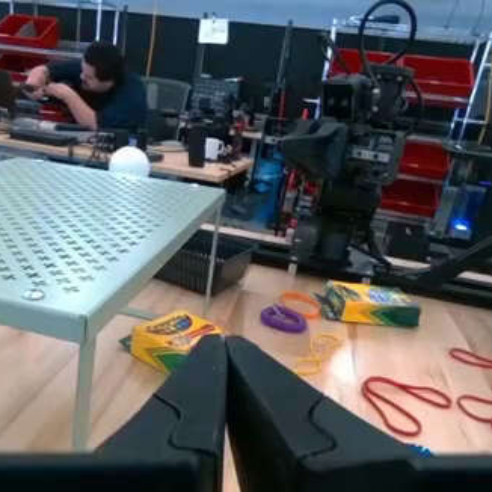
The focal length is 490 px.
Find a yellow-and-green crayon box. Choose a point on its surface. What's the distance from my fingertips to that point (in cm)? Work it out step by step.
Where the fingertips would meet: pixel (225, 362), depth ≈ 11.0 cm
Yellow-and-green crayon box: pixel (369, 304), depth ≈ 58.9 cm
Forward = object depth - fingertip depth = 58.9 - 11.0 = 47.9 cm
Right of the fingertips ≈ 21.7 cm
Down from the fingertips ≈ 1.4 cm
Total distance = √(forward² + right² + down²) = √(47.9² + 21.7² + 1.4²) = 52.6 cm
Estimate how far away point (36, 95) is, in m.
2.40
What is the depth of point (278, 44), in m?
3.56
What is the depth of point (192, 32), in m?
3.63
